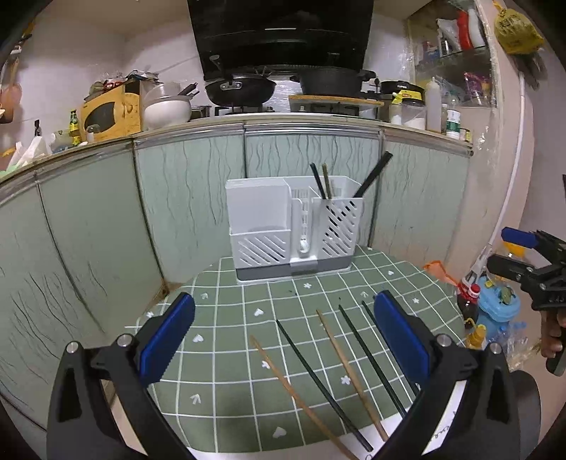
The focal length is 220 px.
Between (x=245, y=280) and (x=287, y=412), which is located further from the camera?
(x=245, y=280)

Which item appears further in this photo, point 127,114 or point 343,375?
point 127,114

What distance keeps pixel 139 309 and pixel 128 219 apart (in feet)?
1.213

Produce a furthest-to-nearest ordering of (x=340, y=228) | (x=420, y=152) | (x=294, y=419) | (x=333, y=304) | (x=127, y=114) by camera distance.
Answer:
(x=127, y=114), (x=420, y=152), (x=340, y=228), (x=333, y=304), (x=294, y=419)

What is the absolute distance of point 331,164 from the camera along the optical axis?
26.47 inches

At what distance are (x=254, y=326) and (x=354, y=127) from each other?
0.632 metres

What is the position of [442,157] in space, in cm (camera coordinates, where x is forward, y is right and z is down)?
(61.4, 59.4, -28.9)

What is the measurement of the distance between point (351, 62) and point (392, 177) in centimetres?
75.0

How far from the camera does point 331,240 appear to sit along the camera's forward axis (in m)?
0.401

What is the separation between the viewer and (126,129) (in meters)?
0.755

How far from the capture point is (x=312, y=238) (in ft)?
1.293

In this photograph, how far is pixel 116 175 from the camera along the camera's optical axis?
0.579 meters

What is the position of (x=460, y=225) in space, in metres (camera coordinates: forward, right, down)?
(0.716, 0.770, -0.043)

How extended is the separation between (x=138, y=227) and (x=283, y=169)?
61.7 cm

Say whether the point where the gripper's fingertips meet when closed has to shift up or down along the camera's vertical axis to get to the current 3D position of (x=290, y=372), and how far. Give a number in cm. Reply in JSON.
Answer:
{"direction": "down", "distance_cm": 14.5}

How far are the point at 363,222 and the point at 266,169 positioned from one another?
39.1 cm

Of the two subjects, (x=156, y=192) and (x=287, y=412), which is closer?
(x=287, y=412)

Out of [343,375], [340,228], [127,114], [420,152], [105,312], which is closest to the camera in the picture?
[343,375]

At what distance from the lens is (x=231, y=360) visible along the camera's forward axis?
0.259 metres

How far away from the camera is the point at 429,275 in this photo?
403mm

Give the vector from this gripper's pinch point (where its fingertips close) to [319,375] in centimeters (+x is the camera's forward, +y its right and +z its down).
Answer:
(10.7, 4.8, 14.9)

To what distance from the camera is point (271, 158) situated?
2.202 feet

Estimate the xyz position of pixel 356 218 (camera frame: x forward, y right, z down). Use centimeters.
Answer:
(38.6, 13.6, -3.1)

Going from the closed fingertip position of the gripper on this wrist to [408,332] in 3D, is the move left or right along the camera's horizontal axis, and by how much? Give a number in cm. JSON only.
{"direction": "right", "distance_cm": 5.1}

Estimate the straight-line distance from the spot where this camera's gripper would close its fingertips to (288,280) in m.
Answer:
0.292

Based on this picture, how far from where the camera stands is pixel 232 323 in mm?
321

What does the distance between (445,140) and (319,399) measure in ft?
2.857
